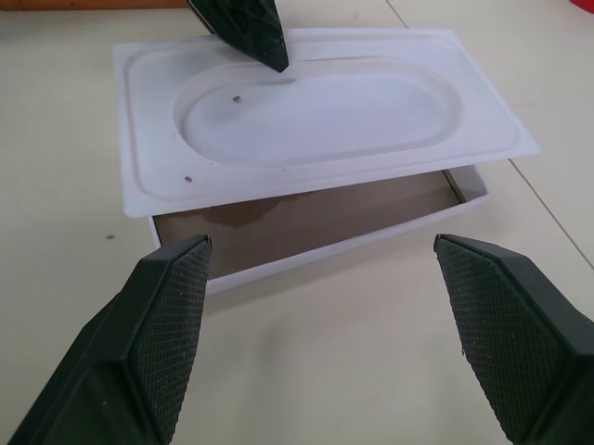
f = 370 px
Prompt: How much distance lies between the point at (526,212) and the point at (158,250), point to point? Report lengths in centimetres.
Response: They're about 23.1 cm apart.

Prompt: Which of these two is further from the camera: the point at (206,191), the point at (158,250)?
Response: The point at (206,191).

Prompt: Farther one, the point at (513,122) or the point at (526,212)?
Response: The point at (526,212).

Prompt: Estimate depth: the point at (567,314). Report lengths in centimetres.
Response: Approximately 6.2 cm.

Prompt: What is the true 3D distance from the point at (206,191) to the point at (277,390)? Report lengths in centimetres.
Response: It's about 8.4 cm.

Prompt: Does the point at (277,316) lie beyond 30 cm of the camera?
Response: No.

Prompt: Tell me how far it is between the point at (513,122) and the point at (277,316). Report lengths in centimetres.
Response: 16.3 cm

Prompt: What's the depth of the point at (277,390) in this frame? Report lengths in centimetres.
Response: Somewhere near 14.6 cm.

